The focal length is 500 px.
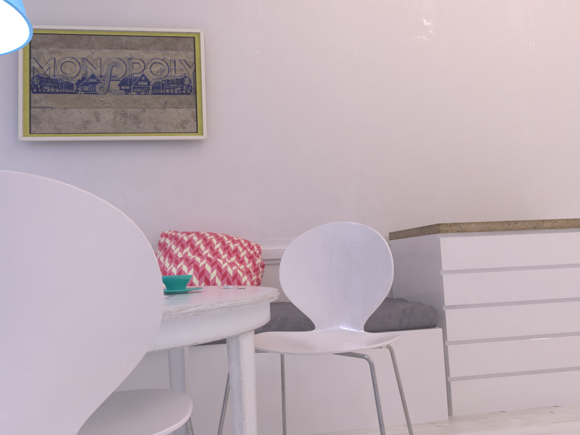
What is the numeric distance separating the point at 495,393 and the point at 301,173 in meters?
1.49

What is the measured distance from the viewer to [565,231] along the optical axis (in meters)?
2.37

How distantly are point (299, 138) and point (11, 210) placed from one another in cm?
232

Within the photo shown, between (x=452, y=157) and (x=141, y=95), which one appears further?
(x=452, y=157)

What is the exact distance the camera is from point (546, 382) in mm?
2263

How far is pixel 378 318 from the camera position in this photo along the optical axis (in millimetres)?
2125

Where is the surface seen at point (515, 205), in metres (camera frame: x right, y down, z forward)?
(1.38, -0.07, 3.08)

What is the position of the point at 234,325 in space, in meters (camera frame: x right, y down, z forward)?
(-0.12, 0.23, 1.06)

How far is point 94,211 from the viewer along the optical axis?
72 cm

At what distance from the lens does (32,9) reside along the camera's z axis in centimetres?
276

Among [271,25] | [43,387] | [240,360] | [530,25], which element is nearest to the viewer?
[43,387]

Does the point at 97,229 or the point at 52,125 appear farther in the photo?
the point at 52,125

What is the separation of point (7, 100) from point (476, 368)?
271 cm

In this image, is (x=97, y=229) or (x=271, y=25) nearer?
(x=97, y=229)

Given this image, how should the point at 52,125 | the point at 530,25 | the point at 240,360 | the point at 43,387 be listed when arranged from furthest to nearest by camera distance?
the point at 530,25 > the point at 52,125 > the point at 240,360 > the point at 43,387

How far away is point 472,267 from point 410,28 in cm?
162

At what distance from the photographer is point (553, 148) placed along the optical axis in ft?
10.4

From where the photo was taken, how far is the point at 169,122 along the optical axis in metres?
2.75

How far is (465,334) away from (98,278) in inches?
74.2

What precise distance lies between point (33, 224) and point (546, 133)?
10.5 feet

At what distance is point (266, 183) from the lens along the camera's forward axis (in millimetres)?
2863

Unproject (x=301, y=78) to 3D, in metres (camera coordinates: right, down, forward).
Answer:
(0.06, -0.82, 2.95)

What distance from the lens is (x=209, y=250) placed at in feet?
8.02
